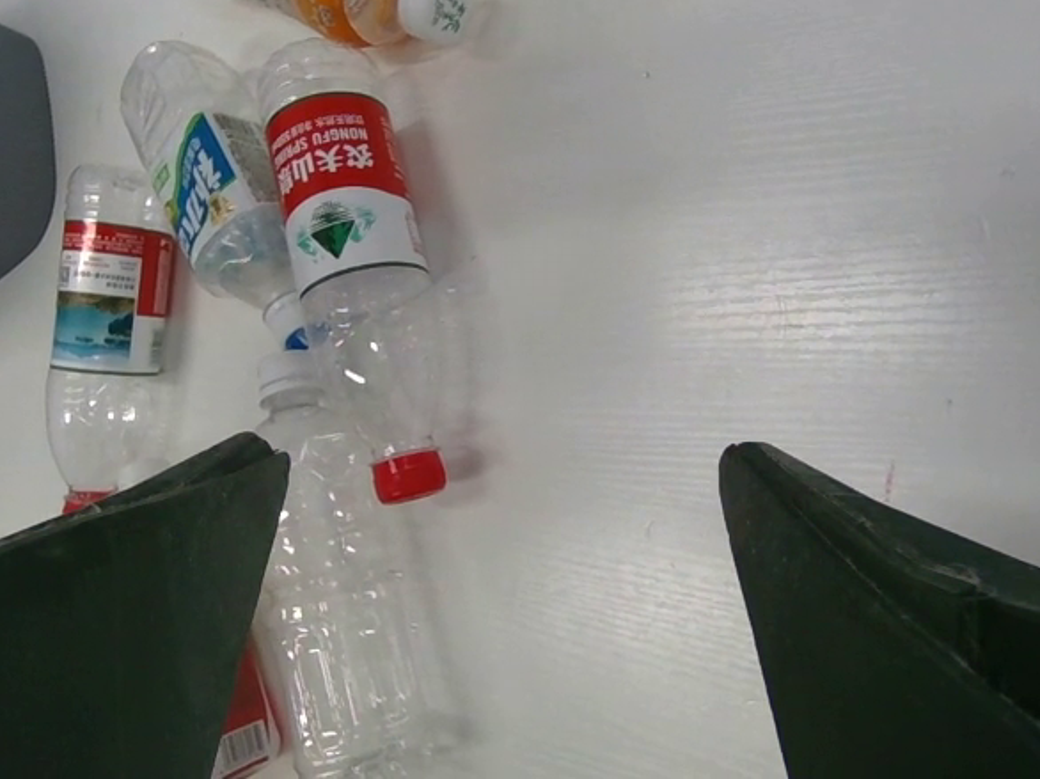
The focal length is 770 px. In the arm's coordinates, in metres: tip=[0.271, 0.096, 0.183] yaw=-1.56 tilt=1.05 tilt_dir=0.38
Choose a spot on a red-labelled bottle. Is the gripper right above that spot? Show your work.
Red-labelled bottle: at (341, 213)
Where the gripper would land: (751, 424)
Offset right in the picture: about -0.165 m
Offset up in the picture: about 0.093 m
Picture right, in the arm's axes = (cos(yaw), sin(yaw)) = (cos(-1.56), sin(-1.56)) = (0.011, -1.000)
Picture up, in the arm's axes = (-sin(yaw), cos(yaw)) = (1.000, 0.011)
Move = offset right * picture right + offset up * picture up = -0.165 * (0.011, -1.000) + 0.093 * (1.000, 0.011) = (0.091, 0.166) m
Goal = tip + move = (0.271, 0.096) + (0.091, 0.166) = (0.362, 0.262) m
Distance to move = sqrt(0.091^2 + 0.166^2) = 0.189 m
Lined up (within 0.02 m)? 0.189 >= 0.02, so no
